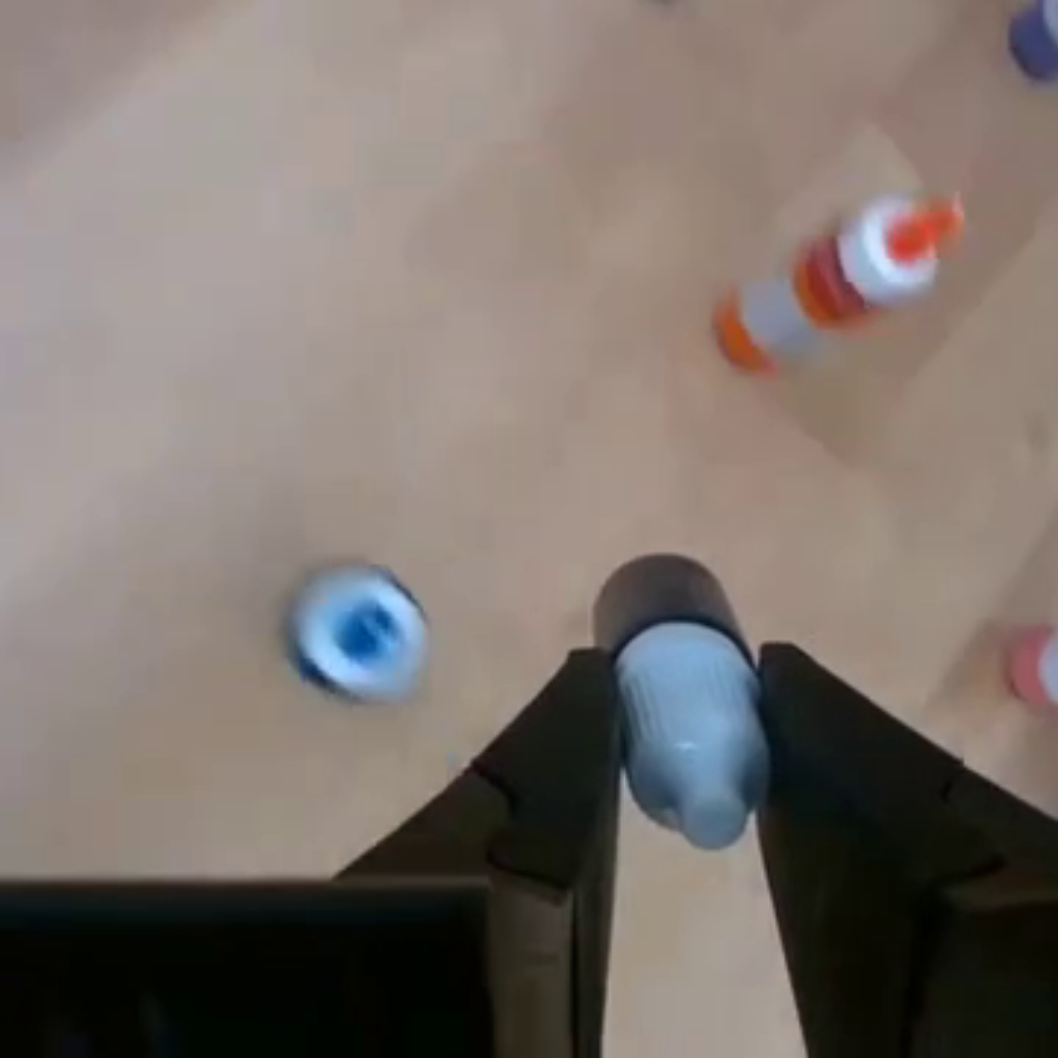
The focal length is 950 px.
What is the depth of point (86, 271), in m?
0.300
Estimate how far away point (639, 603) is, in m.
0.114
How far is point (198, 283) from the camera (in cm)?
31.2
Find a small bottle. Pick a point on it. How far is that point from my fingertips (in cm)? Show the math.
Where the fingertips would meet: pixel (685, 704), depth ≈ 11.0 cm
Small bottle: pixel (865, 265), depth ≈ 29.7 cm
Ahead = object depth − fingertip depth = 29.7 − 11.0 = 18.7 cm
Right of the fingertips ≈ 7.4 cm
Down from the fingertips ≈ -10.4 cm
Straight-line distance = √(ahead² + right² + down²) = √(18.7² + 7.4² + (-10.4)²) = 22.6 cm
